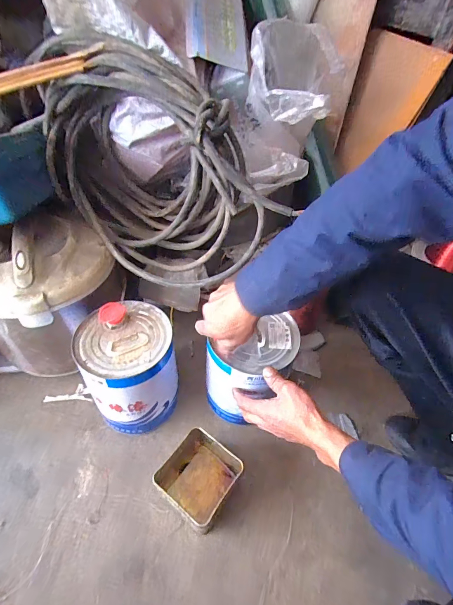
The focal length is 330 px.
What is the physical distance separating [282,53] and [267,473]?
2.578 ft

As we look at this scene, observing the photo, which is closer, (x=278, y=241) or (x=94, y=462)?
(x=278, y=241)

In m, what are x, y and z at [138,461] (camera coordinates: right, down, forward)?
(-0.169, 0.305, 0.627)

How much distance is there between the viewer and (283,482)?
2.041ft

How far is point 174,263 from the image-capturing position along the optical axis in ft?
2.52

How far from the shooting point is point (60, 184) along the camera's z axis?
62.8cm

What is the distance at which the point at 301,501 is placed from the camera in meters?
0.60

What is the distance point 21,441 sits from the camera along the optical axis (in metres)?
0.65

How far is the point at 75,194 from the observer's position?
65.1cm

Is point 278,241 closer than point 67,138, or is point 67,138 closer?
point 278,241

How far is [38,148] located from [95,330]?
0.35 meters

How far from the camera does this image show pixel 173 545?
0.55 metres

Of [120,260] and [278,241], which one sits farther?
[120,260]

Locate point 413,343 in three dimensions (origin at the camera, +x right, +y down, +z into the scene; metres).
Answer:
(0.255, 0.056, 0.444)

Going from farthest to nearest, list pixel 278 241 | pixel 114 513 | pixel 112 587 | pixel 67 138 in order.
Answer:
pixel 67 138 → pixel 114 513 → pixel 112 587 → pixel 278 241

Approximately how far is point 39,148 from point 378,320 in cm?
65.5

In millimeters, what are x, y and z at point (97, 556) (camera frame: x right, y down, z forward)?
(-212, 414, 534)

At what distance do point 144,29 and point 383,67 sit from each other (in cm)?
53.6

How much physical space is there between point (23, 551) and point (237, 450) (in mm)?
388

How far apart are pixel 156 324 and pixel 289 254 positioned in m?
0.32

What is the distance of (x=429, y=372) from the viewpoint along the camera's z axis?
44.6cm

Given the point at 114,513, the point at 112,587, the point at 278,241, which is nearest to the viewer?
the point at 278,241

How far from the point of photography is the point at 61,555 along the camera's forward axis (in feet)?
1.75
